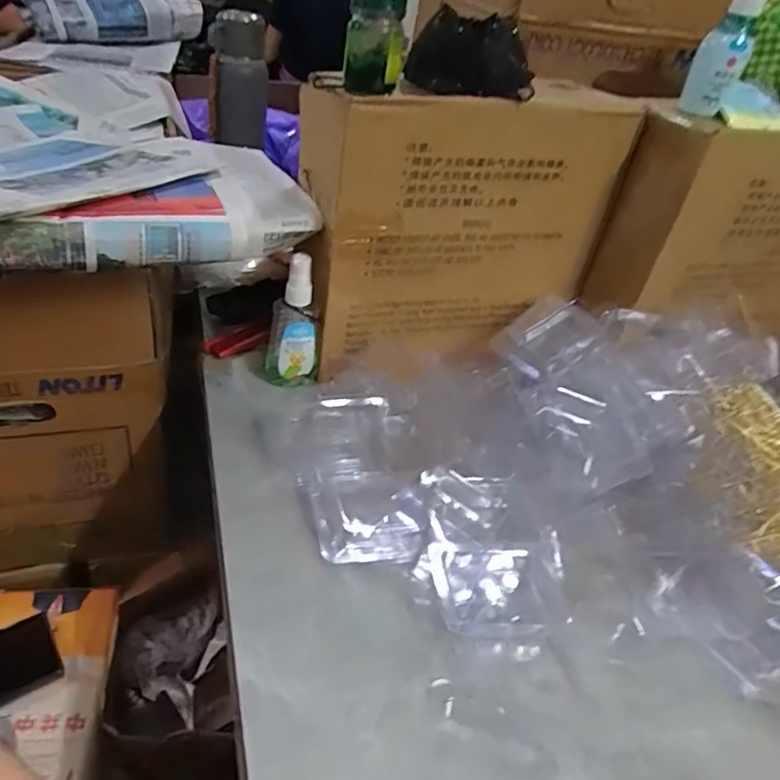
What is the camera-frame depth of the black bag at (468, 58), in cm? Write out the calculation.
Opposite edges: (403, 74), (532, 74)
True span parallel to the image plane ≈ 10.5 cm
Apparent span = 532 - 403 = 129 px
Focal length ≈ 590 px
Depth = focal length * true span / apparent span = 590 * 10.5 / 129 = 48.0 cm
